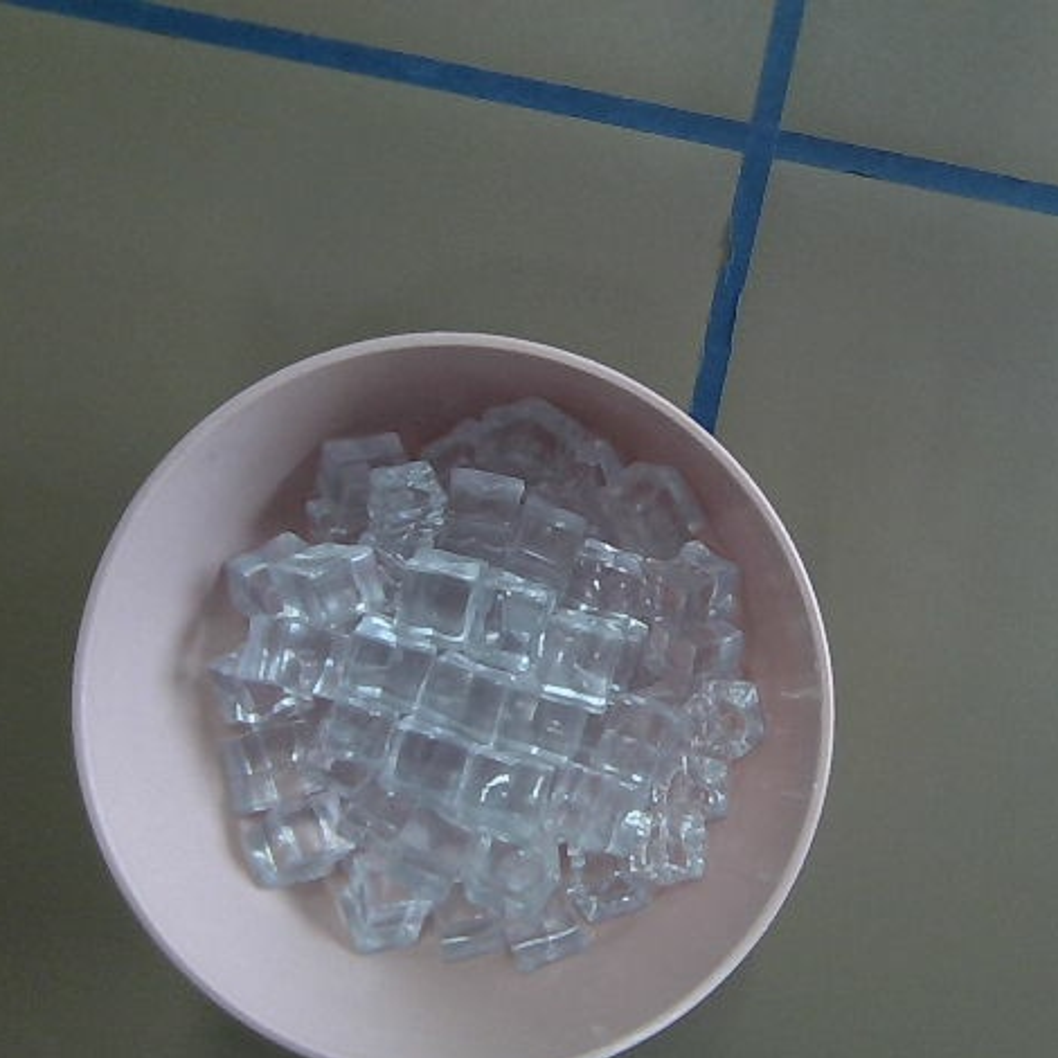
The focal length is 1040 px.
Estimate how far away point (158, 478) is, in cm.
27.2
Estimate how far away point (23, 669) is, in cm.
37.3
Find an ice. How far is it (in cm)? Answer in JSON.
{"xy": [296, 845], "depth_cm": 32.5}
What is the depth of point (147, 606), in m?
0.29
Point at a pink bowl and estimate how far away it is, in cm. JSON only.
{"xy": [390, 1014], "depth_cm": 30.6}
